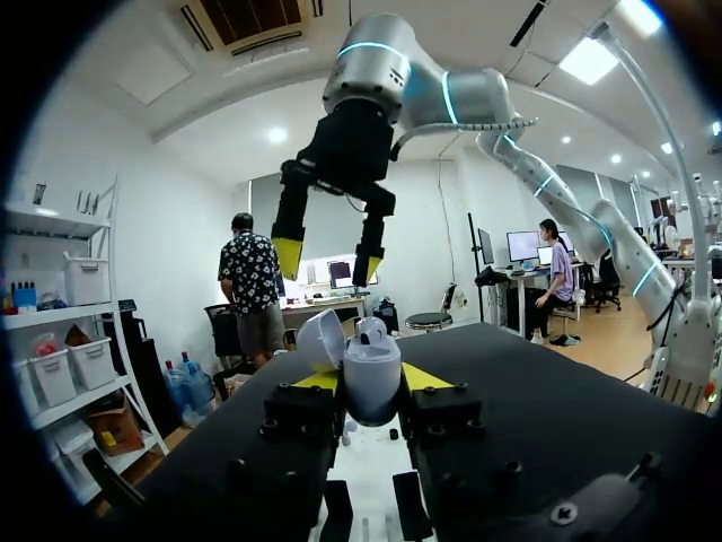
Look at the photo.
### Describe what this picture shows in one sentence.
A gripper holds a small white earbud case above a black table, with another robot arm overhead and two people in the office or lab behind.

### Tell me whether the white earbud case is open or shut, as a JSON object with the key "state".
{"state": "open"}

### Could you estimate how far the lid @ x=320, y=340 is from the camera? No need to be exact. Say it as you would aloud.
ten centimetres

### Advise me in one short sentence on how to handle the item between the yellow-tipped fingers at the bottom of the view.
Grip it gently by its sides and keep it upright so the earbuds don't fall out.

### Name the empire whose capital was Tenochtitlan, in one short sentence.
Tenochtitlan was the capital of the Aztec Empire.

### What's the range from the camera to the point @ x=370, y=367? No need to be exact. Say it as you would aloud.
nine centimetres

